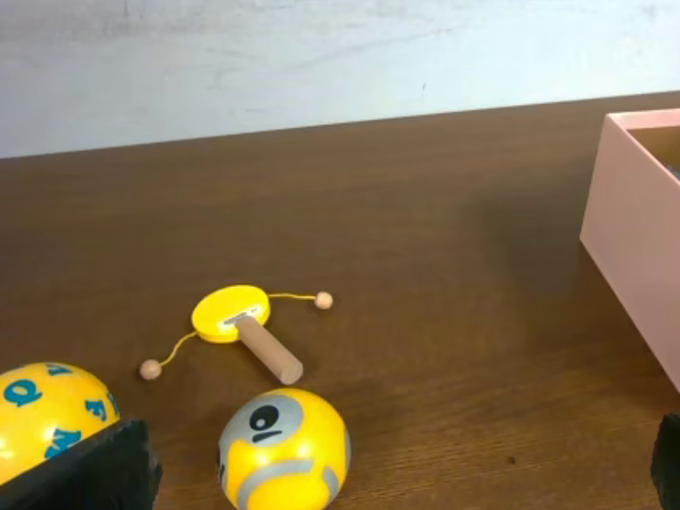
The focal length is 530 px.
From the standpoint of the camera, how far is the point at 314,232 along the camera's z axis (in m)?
0.438

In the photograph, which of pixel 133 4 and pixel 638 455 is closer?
pixel 638 455

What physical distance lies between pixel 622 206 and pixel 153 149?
0.476m

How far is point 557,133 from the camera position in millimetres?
547

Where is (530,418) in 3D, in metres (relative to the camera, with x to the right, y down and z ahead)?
(0.102, 0.088, 0.272)

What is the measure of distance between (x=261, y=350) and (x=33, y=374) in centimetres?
11.2

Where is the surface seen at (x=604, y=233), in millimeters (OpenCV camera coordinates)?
(186, -15, 349)

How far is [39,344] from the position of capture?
1.201 ft

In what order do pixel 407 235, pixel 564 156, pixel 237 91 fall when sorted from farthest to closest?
pixel 237 91 → pixel 564 156 → pixel 407 235

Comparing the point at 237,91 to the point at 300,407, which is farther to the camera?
the point at 237,91

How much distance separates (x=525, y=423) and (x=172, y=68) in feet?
1.606

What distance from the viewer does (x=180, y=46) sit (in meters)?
0.555

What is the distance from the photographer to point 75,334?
14.54 inches

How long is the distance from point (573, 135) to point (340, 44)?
10.57 inches

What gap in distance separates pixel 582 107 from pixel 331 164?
0.313 meters

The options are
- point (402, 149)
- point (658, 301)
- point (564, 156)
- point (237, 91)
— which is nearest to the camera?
point (658, 301)

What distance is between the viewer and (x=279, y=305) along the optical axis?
370mm

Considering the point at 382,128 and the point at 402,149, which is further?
the point at 382,128

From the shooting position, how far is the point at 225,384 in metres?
0.319

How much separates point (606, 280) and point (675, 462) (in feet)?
0.986

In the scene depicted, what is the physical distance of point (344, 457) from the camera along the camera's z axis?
0.757 feet

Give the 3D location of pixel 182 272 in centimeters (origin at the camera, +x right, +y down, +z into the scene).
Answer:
(-11.6, 1.3, 41.1)

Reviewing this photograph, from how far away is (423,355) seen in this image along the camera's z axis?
317 millimetres
